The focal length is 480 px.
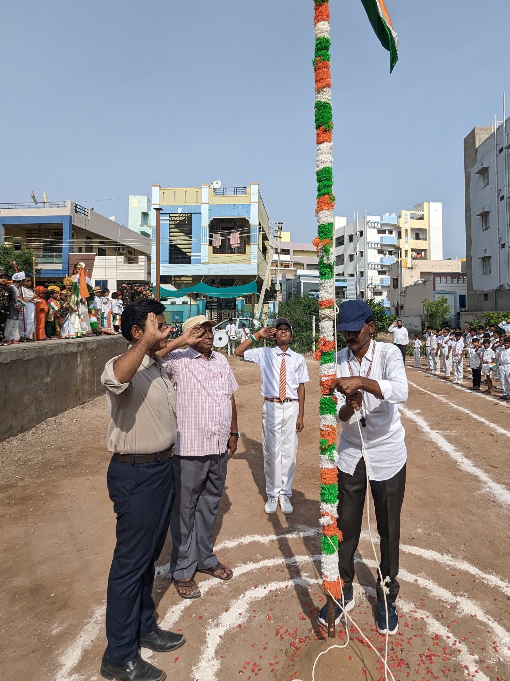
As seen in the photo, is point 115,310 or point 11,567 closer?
point 11,567

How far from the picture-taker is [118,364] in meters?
2.74

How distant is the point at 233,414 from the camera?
434 cm

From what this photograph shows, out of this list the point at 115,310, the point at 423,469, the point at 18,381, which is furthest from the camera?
the point at 115,310

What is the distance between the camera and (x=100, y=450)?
7801mm

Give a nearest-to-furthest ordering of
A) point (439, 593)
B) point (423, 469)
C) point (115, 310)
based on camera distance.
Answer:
point (439, 593) → point (423, 469) → point (115, 310)

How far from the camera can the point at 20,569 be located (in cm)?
429

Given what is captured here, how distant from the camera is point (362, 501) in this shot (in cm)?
327

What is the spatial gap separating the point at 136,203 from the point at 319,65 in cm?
4861

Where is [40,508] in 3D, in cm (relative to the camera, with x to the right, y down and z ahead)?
(-233, 181, 557)

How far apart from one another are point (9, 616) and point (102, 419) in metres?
6.29

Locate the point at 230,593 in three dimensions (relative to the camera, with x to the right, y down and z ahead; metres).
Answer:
(-0.18, 1.89, 3.83)

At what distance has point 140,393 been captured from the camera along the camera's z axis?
118 inches

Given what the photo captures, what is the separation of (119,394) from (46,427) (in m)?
6.72

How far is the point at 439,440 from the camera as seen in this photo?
8435 millimetres

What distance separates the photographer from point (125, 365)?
272 centimetres

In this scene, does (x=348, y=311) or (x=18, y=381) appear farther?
(x=18, y=381)

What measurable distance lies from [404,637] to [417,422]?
23.0ft

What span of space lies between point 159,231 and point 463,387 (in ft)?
54.0

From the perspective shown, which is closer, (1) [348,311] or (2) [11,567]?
(1) [348,311]

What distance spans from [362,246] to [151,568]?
199 feet

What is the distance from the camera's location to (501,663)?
302cm

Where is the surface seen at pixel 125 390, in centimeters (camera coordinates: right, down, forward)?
(-75, 28, 290)
